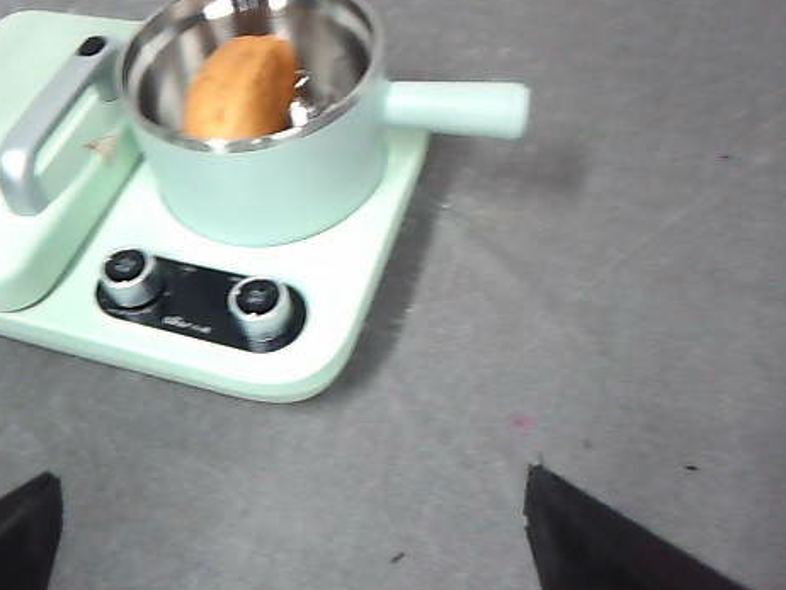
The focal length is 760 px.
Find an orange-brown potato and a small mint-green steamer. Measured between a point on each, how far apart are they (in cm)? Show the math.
Orange-brown potato: at (239, 85), depth ≈ 43.3 cm
Small mint-green steamer: at (261, 160), depth ≈ 41.2 cm
Difference in the image plane ≈ 4.8 cm
Depth difference = 43.3 - 41.2 = 2.1 cm
Straight-line distance = √(difference in the image plane² + depth difference²) = √(4.8² + 2.1²) = 5.2 cm
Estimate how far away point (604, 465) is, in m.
0.418
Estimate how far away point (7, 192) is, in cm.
45.6
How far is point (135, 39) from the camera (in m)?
0.453
